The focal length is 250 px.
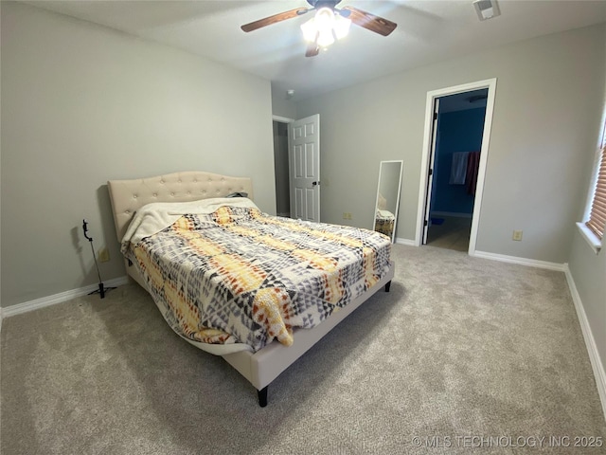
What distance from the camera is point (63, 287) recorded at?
225 cm

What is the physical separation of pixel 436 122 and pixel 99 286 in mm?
4288

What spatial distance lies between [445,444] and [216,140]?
3.29 meters

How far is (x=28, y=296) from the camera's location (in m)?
2.10

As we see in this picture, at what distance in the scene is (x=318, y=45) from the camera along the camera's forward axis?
78.9 inches

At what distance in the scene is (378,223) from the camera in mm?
3898

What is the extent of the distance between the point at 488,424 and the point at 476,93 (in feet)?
16.0

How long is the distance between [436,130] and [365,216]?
1540mm

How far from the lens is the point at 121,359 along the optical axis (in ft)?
4.91

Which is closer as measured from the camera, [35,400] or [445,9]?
[35,400]

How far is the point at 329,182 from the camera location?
4.41 metres

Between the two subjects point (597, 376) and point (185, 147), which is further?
point (185, 147)

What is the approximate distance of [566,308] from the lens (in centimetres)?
194

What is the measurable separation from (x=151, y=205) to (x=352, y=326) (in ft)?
6.93

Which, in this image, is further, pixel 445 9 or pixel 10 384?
pixel 445 9

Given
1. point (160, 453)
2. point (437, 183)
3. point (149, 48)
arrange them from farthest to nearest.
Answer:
point (437, 183), point (149, 48), point (160, 453)

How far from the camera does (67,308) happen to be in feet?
6.91

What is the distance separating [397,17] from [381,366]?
2.71m

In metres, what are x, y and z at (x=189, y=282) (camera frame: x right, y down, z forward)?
(-0.65, 0.31, 1.42)

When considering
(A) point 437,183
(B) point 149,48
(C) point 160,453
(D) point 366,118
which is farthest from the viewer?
(A) point 437,183

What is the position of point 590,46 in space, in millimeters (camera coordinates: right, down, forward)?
(2642, -1659, 2293)

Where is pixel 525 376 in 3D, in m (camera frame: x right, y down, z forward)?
(1.17, 0.79, 1.32)

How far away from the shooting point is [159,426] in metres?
1.10
